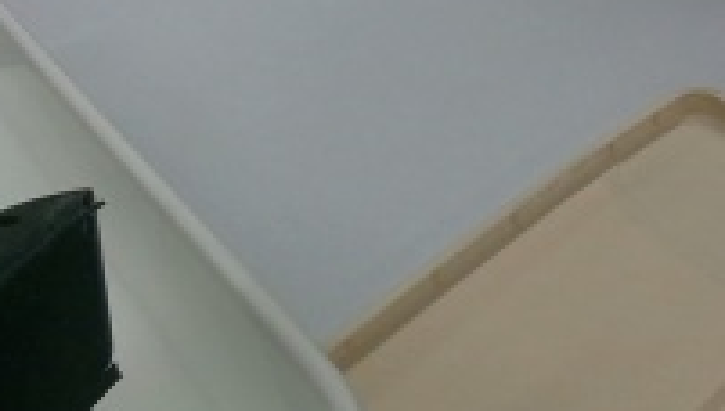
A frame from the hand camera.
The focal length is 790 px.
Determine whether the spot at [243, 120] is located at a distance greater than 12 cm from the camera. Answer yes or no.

yes

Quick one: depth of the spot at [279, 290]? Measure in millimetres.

229

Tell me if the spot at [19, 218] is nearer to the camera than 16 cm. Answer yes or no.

yes

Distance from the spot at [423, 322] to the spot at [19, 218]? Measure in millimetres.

145

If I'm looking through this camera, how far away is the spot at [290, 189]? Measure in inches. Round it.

10

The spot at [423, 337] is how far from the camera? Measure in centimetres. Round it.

21

